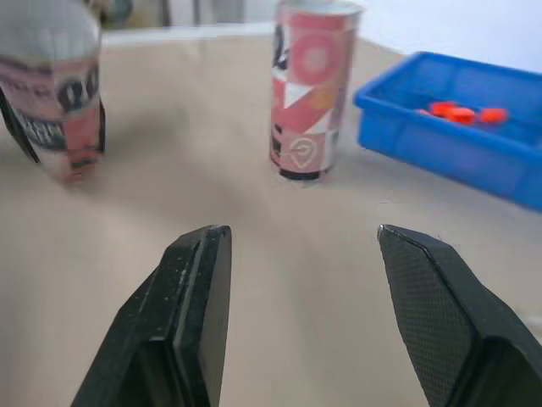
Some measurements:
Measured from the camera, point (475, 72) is 447 millimeters away.
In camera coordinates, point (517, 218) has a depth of 309 millimeters.
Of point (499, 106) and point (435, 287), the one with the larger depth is point (499, 106).
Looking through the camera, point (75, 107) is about 250 millimeters away.
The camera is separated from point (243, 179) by 319 millimeters.
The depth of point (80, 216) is 263 millimeters.
